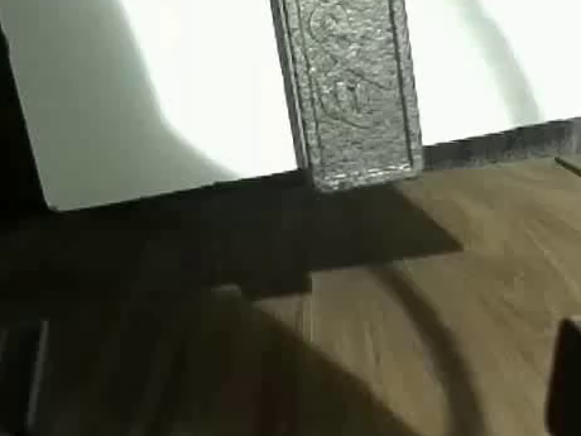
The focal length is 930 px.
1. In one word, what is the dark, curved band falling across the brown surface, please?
Shadow
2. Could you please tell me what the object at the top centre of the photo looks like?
A silvery, embossed rectangular bar
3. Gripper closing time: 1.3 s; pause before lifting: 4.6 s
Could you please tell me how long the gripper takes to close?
The gripper takes 1.3 s to close.
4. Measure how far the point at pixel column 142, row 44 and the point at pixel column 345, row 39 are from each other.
about 9.3 cm
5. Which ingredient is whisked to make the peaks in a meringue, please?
Egg whites
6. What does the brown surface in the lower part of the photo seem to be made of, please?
It seems to be made of wood, or something with a wood-grain finish.
